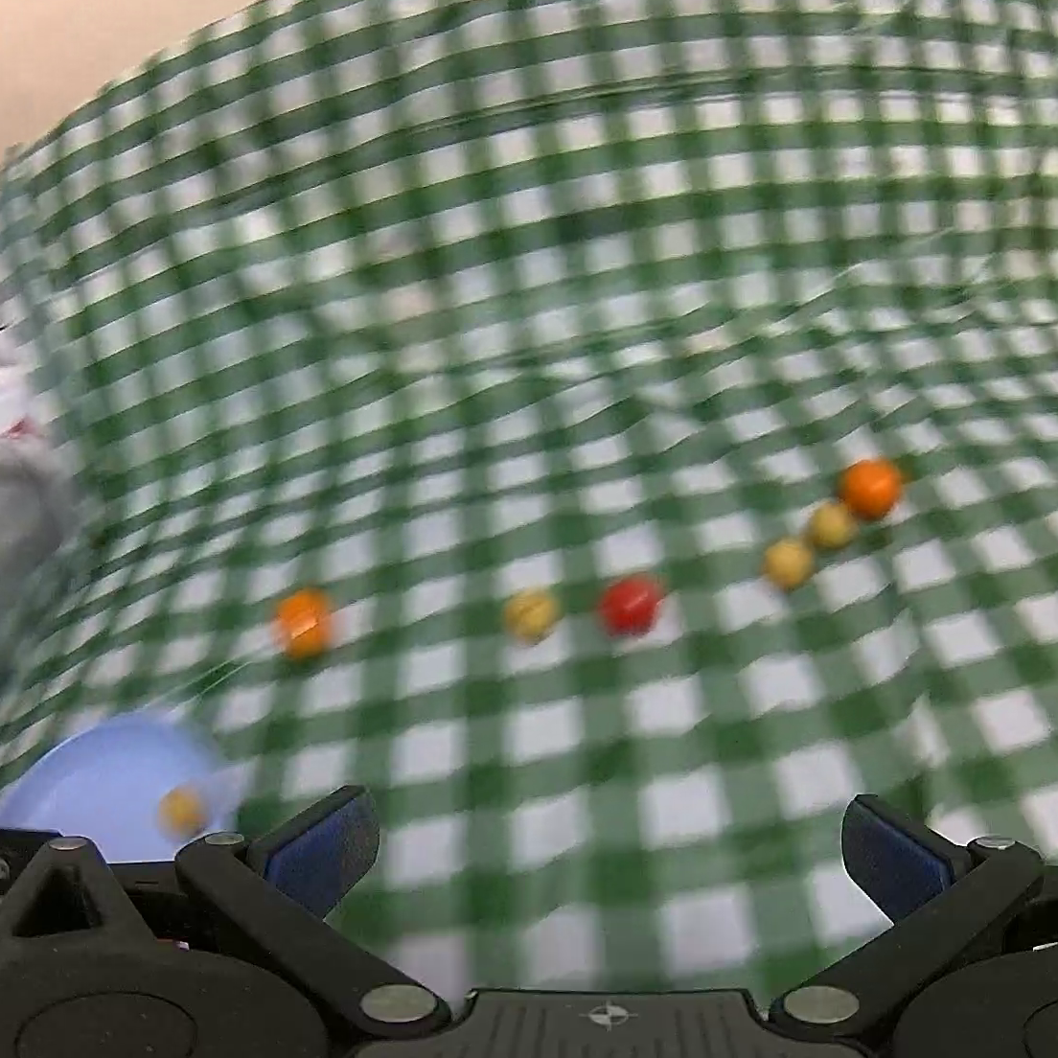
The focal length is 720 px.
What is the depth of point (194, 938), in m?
0.08
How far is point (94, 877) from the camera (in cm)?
6.9
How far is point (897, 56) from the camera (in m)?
0.47
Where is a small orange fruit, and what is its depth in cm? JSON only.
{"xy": [869, 485], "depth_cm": 41.0}
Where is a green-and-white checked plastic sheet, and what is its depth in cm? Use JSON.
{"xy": [417, 303], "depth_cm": 57.2}
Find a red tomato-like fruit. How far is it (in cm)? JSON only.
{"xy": [630, 606], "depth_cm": 37.1}
